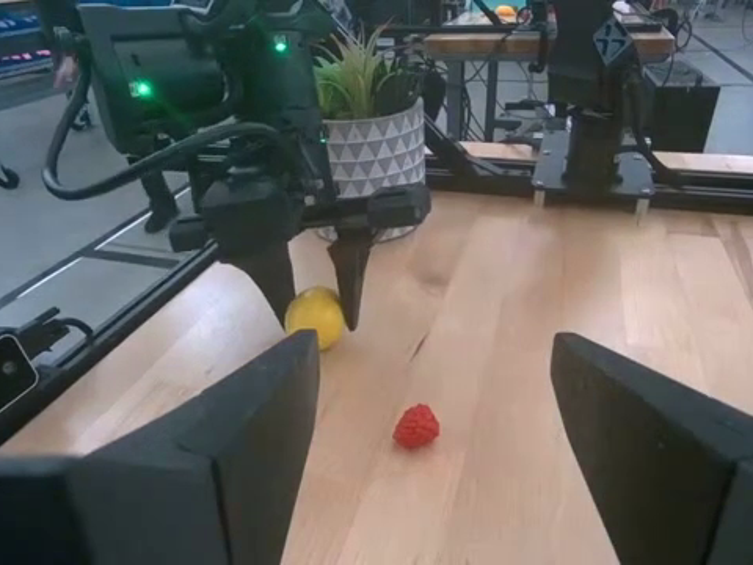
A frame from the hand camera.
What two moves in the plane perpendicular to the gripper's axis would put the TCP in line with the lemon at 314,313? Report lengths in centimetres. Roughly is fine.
7 centimetres left and 10 centimetres down.

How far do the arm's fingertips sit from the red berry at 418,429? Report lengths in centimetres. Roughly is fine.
About 20 centimetres.

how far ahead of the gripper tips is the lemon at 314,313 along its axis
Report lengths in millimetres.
About 236 millimetres.

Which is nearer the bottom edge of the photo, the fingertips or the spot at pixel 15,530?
The spot at pixel 15,530.

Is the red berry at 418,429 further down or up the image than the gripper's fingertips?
Down.

